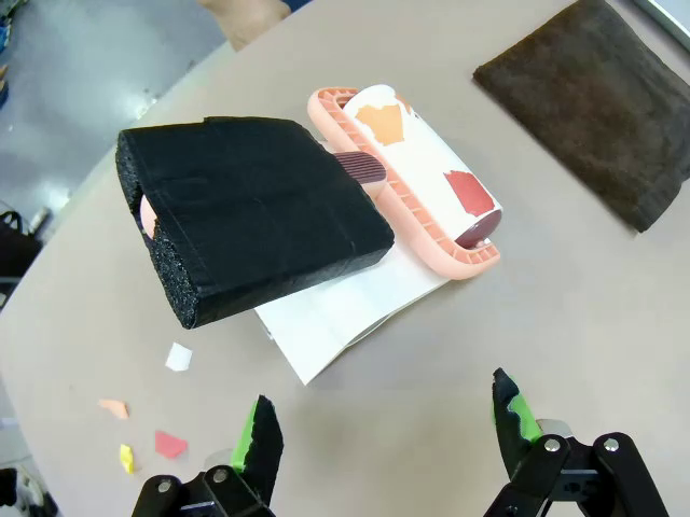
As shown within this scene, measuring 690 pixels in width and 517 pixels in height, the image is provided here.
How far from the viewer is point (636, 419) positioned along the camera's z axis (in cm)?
19.8

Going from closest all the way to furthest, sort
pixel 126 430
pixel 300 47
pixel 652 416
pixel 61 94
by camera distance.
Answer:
pixel 652 416 < pixel 126 430 < pixel 300 47 < pixel 61 94

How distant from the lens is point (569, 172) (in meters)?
0.236

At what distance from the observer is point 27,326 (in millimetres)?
303

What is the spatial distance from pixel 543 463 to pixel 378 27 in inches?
12.70

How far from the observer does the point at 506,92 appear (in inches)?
9.82

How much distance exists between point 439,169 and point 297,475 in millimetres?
210

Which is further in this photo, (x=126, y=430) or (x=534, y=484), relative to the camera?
(x=126, y=430)

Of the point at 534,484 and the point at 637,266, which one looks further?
the point at 637,266

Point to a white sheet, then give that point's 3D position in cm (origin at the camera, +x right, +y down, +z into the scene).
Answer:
(335, 319), at (-0.5, 2.7, 18.7)

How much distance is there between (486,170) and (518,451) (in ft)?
0.668

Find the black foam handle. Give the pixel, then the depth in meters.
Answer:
[259,215], 0.132 meters

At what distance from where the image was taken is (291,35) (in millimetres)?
299

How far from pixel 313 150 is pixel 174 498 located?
0.470 ft

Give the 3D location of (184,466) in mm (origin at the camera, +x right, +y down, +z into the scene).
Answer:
(-120, 152, 249)

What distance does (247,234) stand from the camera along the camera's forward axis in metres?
0.125

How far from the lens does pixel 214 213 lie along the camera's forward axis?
122 millimetres

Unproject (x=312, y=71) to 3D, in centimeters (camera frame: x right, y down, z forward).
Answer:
(-2.6, -15.4, 28.7)

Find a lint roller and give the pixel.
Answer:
(422,163)

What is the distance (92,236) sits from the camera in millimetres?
301
